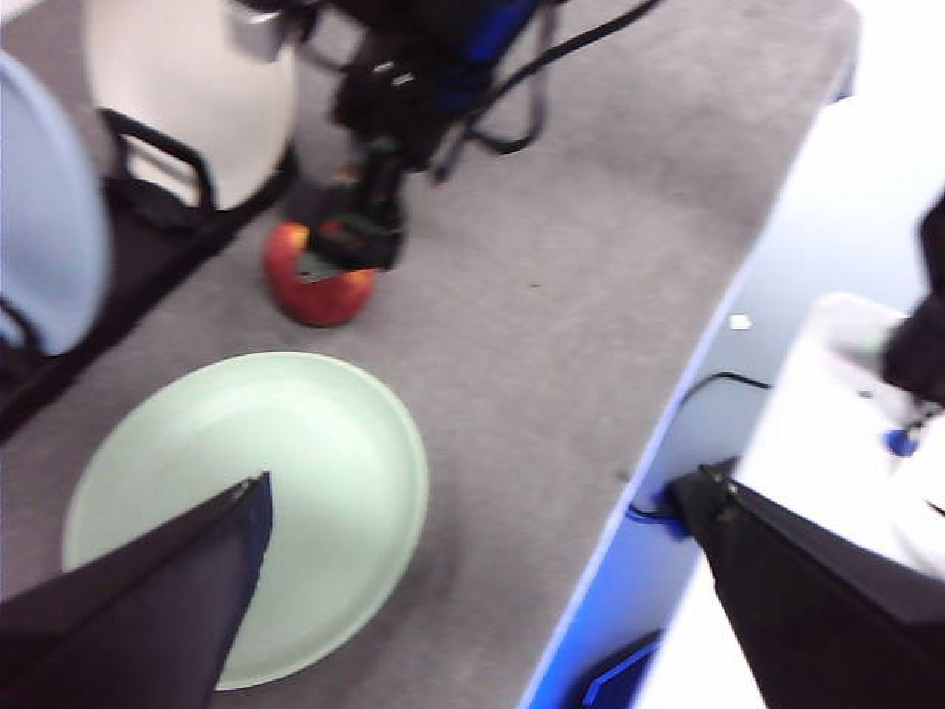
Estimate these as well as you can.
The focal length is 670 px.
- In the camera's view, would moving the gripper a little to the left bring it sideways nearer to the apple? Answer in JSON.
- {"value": "yes"}
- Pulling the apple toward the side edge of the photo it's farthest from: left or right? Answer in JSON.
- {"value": "right"}
